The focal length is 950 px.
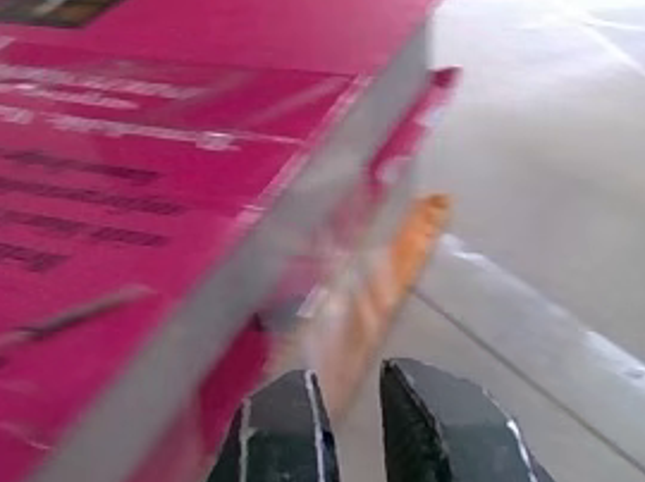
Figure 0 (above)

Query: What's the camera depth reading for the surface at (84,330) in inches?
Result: Roughly 4.2in.
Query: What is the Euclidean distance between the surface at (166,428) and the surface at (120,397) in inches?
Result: Roughly 0.5in.
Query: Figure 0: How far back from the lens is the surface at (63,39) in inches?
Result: Roughly 7.0in.
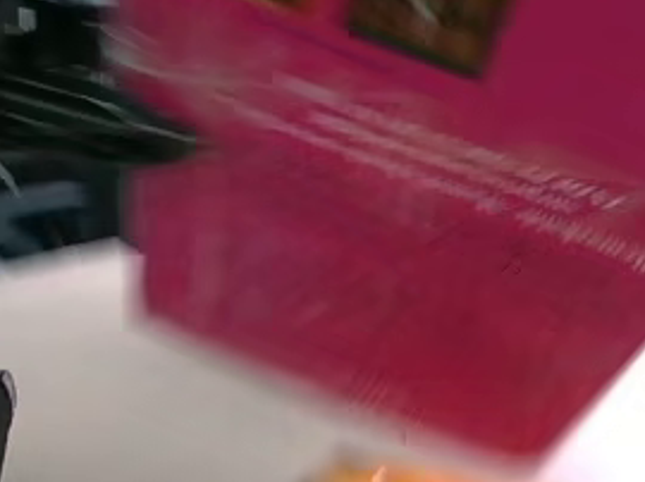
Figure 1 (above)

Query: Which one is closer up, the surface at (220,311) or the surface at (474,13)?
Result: The surface at (474,13).
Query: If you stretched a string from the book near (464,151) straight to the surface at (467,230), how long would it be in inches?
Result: Roughly 1.0in.
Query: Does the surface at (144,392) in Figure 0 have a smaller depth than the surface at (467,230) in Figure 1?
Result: Yes.
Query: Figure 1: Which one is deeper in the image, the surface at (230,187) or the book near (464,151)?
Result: The surface at (230,187).
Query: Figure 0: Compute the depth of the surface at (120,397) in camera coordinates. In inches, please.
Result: Roughly 4.0in.
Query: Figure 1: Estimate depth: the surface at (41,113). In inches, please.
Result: Roughly 10.3in.
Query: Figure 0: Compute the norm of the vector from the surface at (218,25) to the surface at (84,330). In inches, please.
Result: Roughly 3.5in.
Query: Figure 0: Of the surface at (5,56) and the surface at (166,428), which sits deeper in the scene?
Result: The surface at (5,56).
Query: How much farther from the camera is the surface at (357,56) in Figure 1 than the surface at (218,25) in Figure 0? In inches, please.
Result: 1.8in.
